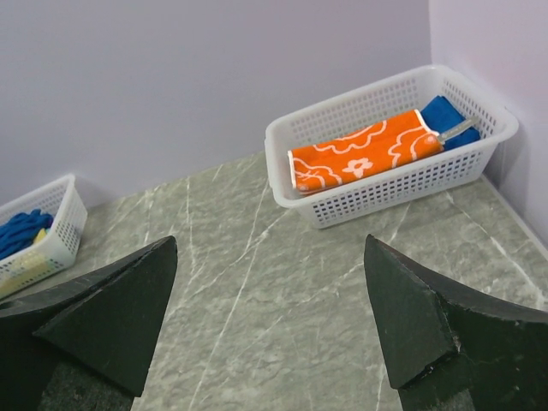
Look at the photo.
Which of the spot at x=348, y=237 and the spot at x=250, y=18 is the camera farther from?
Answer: spot at x=250, y=18
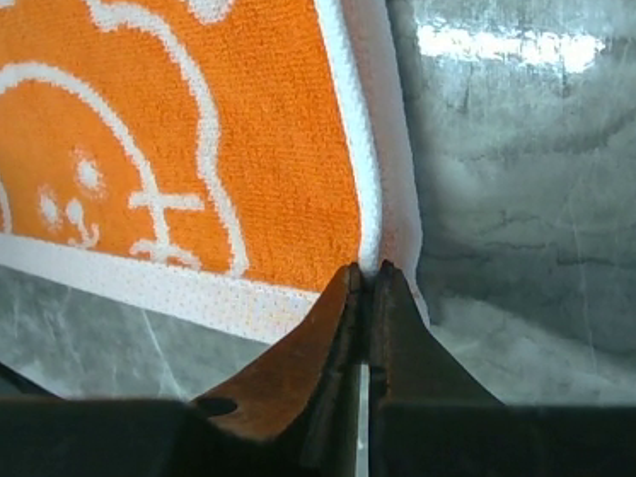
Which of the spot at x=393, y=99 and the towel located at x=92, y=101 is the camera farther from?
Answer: towel located at x=92, y=101
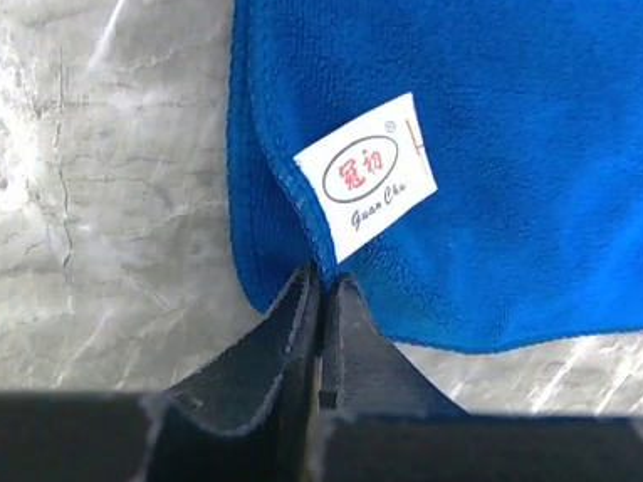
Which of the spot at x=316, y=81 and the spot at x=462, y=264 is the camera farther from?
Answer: spot at x=462, y=264
